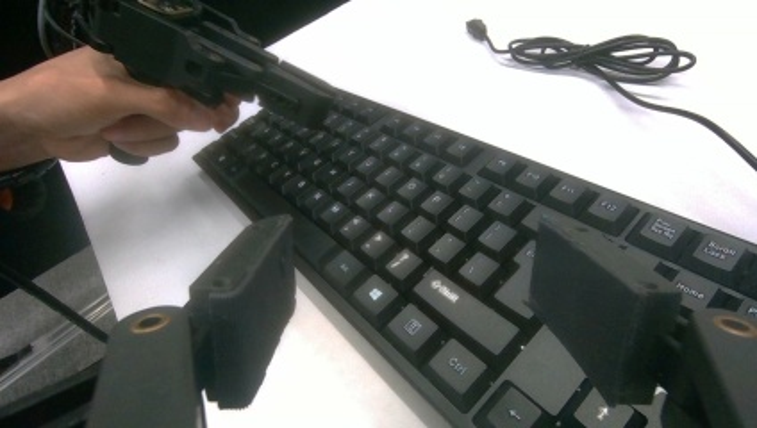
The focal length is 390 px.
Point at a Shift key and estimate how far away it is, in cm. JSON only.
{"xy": [472, 316], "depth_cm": 15.4}
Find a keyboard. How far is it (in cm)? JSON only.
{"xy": [416, 204], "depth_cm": 20.8}
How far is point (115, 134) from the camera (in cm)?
25.0
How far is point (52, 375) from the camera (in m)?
1.027
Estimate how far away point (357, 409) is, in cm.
16.0
